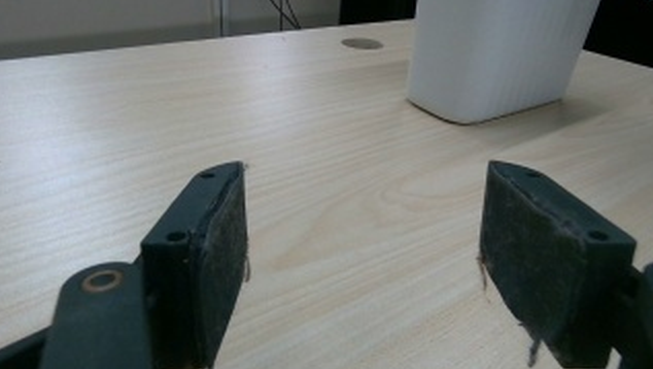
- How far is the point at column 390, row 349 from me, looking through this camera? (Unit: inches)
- 6.2 inches.
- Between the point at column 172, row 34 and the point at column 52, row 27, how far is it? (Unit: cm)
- 34.8 centimetres.
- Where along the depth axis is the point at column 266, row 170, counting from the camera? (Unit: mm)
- 252 millimetres.
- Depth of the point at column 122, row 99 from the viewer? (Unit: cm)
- 32.2 centimetres.
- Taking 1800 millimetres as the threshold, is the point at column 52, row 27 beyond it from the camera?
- No.
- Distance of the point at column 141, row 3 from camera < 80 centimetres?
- No.
